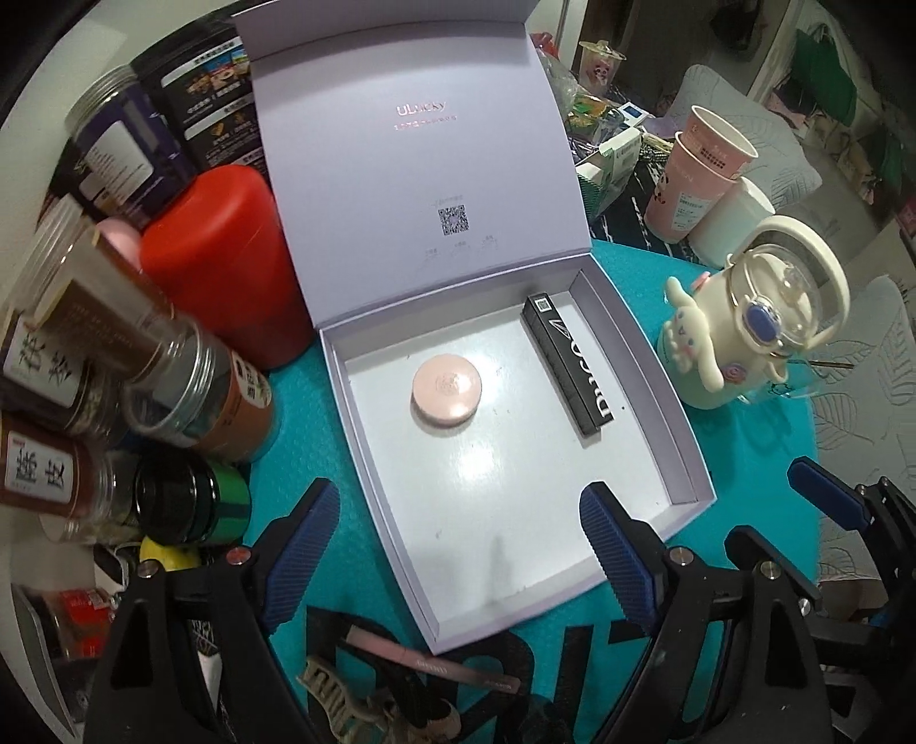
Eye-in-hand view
> Toward the red canister: must the long black stick box seen at x=570, y=365 shift left or right in the frame?
A) right B) left
B
> Looking at the picture, would you say the round pink compact is left or right of the cream character bottle?
A) right B) left
B
> Image-space vertical direction needed to move the red canister onto the round pink compact: up or down?
A) down B) up
A
> Judging by depth from the camera, is the red canister farther or closer than the round pink compact?
A) closer B) farther
A
> Does the round pink compact have a width above 2.2 centimeters?
A) No B) Yes
B
